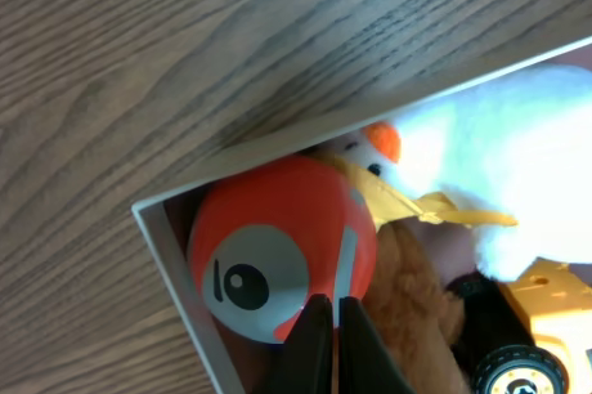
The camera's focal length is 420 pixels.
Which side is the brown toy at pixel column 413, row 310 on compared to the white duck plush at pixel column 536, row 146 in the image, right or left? Left
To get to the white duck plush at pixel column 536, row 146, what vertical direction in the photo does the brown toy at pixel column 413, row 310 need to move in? Up
